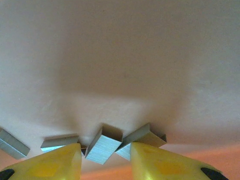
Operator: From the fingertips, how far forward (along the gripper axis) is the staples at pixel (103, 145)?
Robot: 0.5 cm
